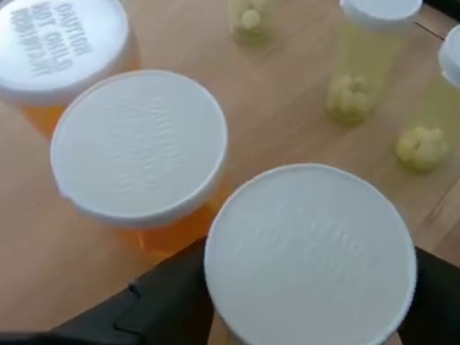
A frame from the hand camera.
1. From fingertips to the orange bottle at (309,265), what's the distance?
roughly 2.8 centimeters
